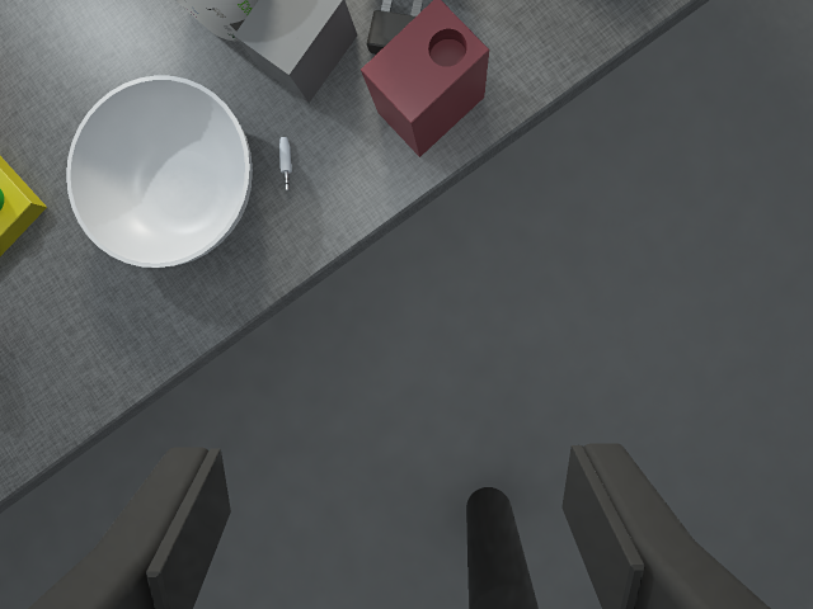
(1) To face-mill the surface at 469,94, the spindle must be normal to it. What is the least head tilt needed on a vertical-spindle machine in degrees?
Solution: About 90 deg.
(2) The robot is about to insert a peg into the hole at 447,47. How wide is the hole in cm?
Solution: About 2 cm.
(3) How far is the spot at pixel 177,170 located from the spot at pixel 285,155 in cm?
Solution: About 9 cm.
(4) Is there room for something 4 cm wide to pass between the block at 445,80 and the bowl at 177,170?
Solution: Yep.
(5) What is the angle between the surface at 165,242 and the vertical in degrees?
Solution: About 52 deg.
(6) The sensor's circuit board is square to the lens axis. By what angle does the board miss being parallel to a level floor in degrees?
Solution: About 6 deg.
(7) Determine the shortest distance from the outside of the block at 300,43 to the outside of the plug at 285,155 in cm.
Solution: About 3 cm.
